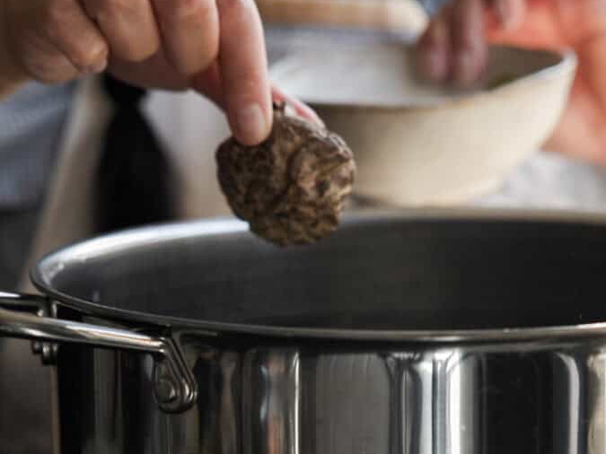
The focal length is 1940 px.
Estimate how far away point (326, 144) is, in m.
0.638
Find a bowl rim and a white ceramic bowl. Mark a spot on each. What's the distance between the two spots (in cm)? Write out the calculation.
Bowl rim: pixel (452, 100), depth ≈ 84.6 cm
White ceramic bowl: pixel (429, 116), depth ≈ 76.9 cm
Difference in the image plane ≈ 1.8 cm
Depth difference = 84.6 − 76.9 = 7.7 cm
Straight-line distance = √(difference in the image plane² + depth difference²) = √(1.8² + 7.7²) = 7.9 cm
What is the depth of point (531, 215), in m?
0.703
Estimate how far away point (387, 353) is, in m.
0.520
